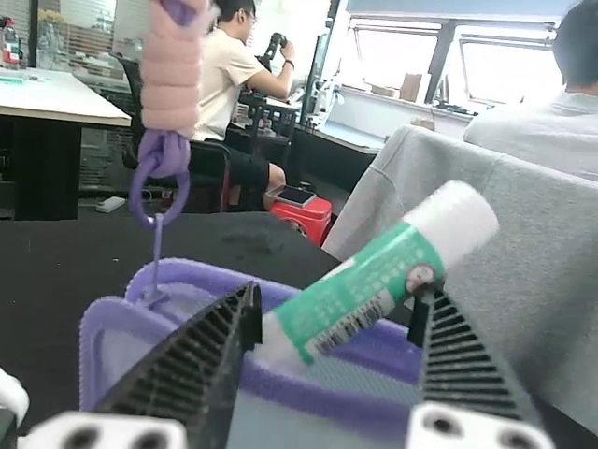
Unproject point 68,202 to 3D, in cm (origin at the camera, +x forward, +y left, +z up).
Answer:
(174.0, 91.9, 7.2)

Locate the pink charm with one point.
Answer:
(173, 65)

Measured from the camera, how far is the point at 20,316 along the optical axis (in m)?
0.423

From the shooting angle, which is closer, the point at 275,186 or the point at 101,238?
the point at 101,238

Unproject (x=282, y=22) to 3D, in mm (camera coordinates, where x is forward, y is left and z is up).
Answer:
(3220, 75, 1498)

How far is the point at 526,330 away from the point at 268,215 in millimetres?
477

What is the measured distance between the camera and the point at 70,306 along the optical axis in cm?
45.4

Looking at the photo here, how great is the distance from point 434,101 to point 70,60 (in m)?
2.360

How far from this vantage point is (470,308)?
2.022 feet

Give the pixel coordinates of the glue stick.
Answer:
(374, 276)

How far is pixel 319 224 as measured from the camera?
198.0 centimetres

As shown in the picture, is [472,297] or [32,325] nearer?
[32,325]

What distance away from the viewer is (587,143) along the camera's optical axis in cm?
75.9

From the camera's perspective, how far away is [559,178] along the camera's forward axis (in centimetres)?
55.4

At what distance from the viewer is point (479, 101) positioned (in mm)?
2559

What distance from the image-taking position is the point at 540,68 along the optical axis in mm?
2267

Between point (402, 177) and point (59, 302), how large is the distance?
536 millimetres

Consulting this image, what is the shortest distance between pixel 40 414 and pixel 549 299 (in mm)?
583

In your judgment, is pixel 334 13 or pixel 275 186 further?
pixel 334 13
